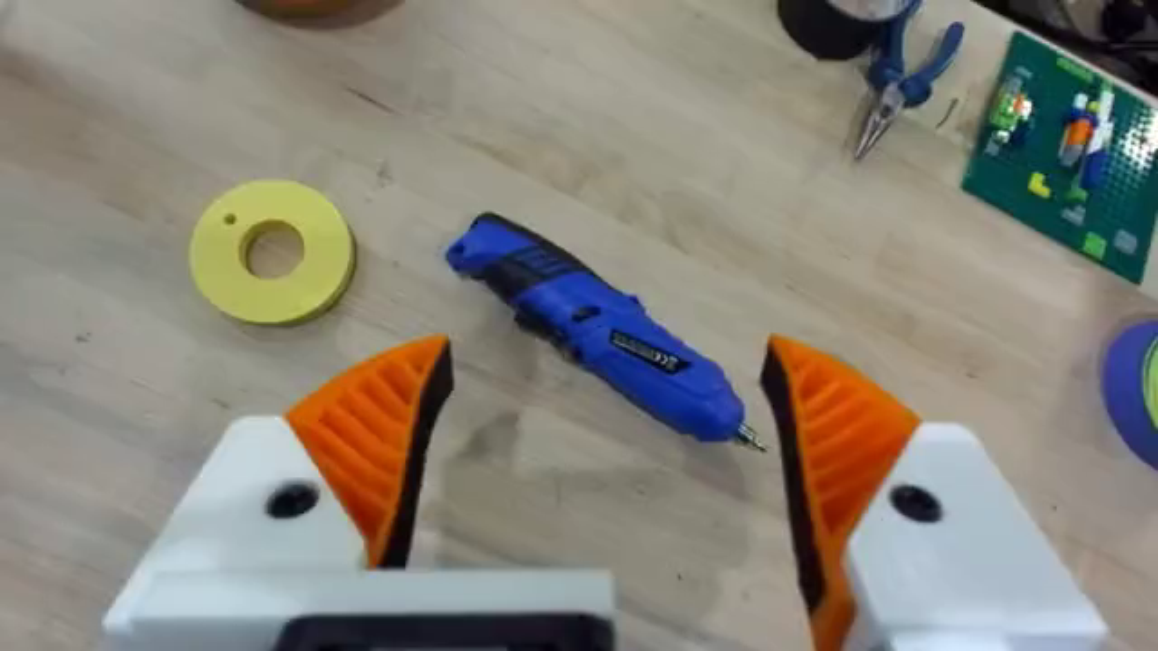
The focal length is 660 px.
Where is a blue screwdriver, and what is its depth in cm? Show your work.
Pixel: (592, 319)
Edges: (593, 371), (640, 302)
Apparent size = √((640 − 593)² + (371 − 302)²) = 83 px
Real size ≈ 5.0 cm
Depth = focal length × real size ÷ apparent size = 660 × 5.0 ÷ 83 = 39.8 cm
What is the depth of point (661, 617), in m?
0.400
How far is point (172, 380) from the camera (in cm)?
38.0
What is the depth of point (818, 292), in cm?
46.4
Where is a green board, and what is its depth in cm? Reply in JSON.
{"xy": [1104, 225], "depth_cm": 51.2}
